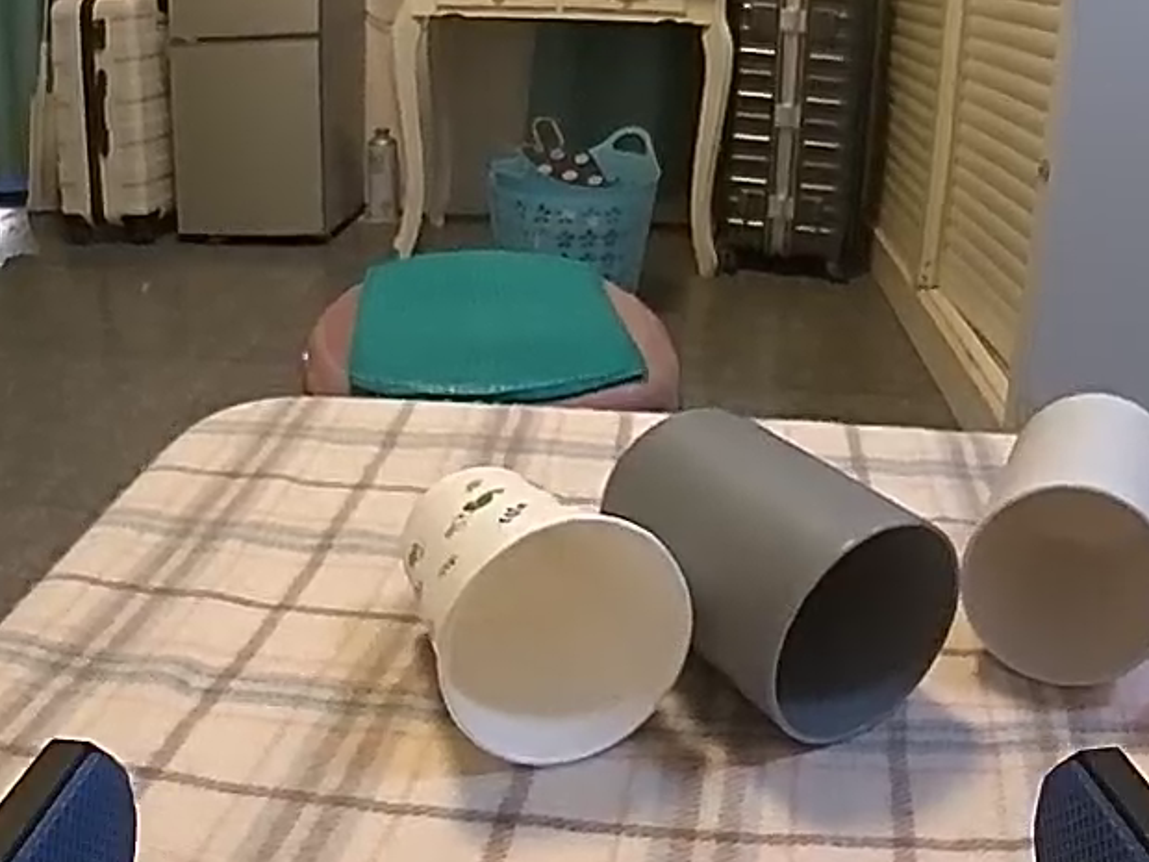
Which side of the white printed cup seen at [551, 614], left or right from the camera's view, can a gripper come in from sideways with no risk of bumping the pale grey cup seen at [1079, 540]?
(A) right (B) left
B
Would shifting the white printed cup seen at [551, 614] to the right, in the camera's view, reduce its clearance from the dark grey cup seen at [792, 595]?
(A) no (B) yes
B
